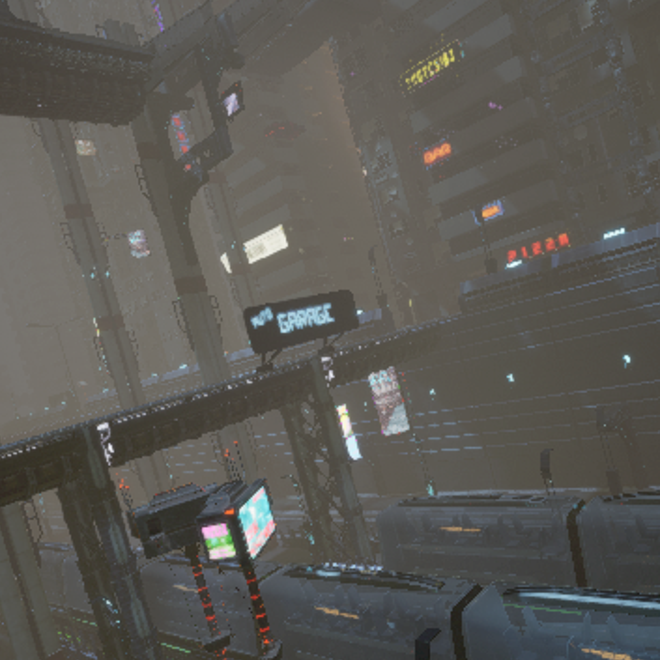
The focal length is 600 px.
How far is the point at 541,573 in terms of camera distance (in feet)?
78.3

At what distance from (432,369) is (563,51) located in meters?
24.8

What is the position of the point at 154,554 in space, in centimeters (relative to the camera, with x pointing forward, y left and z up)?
(1608, 504, -645)

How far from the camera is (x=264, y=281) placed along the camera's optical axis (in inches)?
2652

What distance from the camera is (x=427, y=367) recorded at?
141ft

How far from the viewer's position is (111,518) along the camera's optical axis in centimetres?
2154

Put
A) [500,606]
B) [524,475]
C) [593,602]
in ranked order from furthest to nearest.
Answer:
[524,475] → [500,606] → [593,602]

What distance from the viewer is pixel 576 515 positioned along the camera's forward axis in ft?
70.5

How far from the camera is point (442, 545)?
25.0m

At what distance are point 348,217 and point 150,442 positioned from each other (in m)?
51.9

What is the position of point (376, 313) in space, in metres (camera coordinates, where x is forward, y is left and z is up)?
(46.01, -3.26, 1.00)

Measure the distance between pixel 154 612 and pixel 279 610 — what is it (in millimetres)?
8371

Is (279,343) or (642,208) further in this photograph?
(642,208)

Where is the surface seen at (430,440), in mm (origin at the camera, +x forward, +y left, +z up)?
(43563, -7045, -8171)

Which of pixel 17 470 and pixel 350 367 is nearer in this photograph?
pixel 17 470

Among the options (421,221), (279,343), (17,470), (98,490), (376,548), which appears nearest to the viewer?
(17,470)

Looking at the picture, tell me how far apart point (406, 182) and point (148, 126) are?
24304 millimetres

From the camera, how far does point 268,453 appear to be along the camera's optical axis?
54.1 meters

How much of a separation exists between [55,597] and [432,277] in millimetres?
39954

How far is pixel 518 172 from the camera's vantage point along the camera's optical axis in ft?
156

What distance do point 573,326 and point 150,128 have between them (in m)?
29.2

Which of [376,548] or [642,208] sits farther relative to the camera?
[642,208]

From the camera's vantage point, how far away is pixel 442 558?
2656cm
